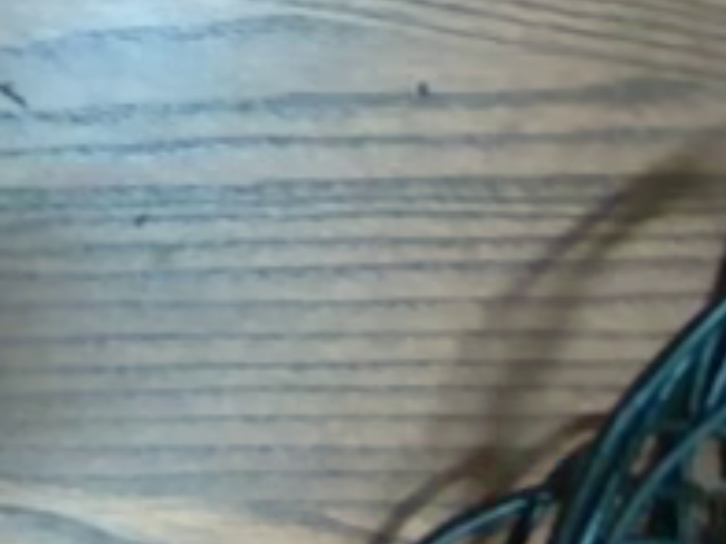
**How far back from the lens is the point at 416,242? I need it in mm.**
Its depth is about 309 mm.

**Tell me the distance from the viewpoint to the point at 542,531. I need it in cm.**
About 33.1 cm.

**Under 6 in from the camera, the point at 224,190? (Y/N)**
N

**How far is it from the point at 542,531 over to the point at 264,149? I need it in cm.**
Roughly 12.3 cm.

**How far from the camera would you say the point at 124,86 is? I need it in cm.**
The camera is 27.6 cm from the point at 124,86.

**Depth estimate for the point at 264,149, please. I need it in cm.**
Roughly 29.1 cm.

